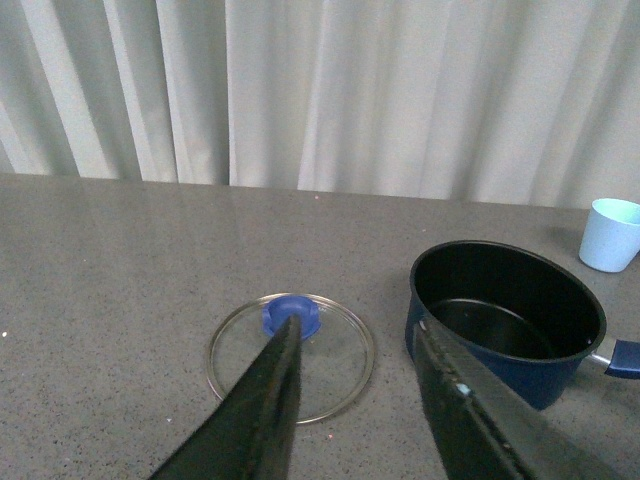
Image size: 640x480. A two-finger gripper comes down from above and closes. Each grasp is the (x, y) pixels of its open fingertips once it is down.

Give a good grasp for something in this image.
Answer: [[453, 377], [471, 360]]

